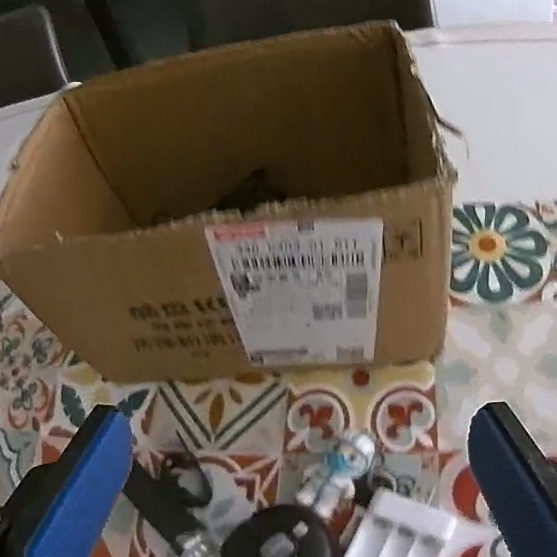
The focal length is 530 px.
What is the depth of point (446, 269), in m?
0.247
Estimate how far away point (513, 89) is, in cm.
47.6
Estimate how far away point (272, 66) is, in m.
0.313
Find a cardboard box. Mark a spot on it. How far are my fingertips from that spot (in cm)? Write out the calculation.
Where the fingertips would meet: at (304, 418), depth ≈ 12.9 cm
Cardboard box: at (156, 303), depth ≈ 26.6 cm
Ahead = object depth - fingertip depth = 26.6 - 12.9 = 13.7 cm
Right of the fingertips ≈ -7.6 cm
Down from the fingertips ≈ -2.1 cm
Straight-line distance = √(ahead² + right² + down²) = √(13.7² + (-7.6)² + (-2.1)²) = 15.8 cm
